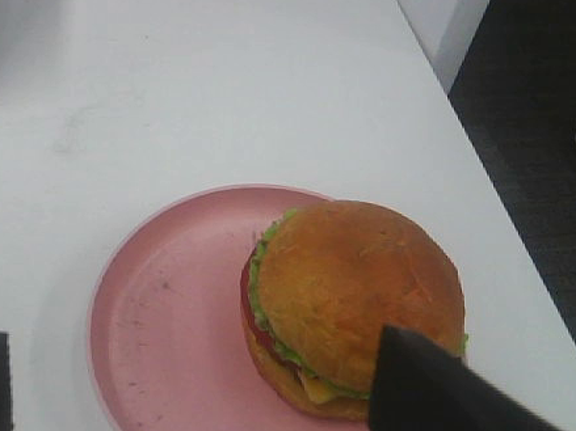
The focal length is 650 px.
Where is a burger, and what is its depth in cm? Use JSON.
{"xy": [341, 269], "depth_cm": 30.2}
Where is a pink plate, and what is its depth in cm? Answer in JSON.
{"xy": [186, 400], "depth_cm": 36.8}
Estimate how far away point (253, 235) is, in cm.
43.6
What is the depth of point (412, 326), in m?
0.289
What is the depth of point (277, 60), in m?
0.583
